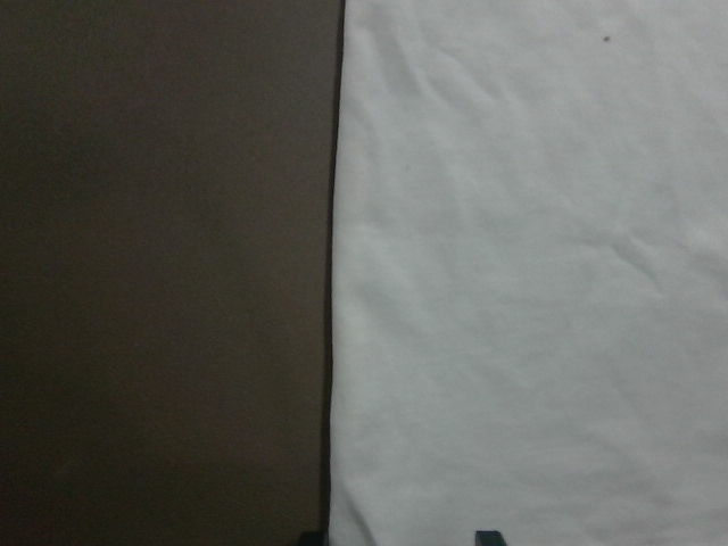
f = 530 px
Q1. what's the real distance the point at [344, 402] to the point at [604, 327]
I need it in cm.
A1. 9.1 cm

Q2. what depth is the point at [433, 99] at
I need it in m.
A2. 0.179 m

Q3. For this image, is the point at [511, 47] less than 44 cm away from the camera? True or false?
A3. True

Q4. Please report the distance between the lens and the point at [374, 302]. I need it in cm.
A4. 16.5 cm

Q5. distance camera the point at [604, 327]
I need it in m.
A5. 0.177 m

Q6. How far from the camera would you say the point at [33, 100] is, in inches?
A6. 6.2 in

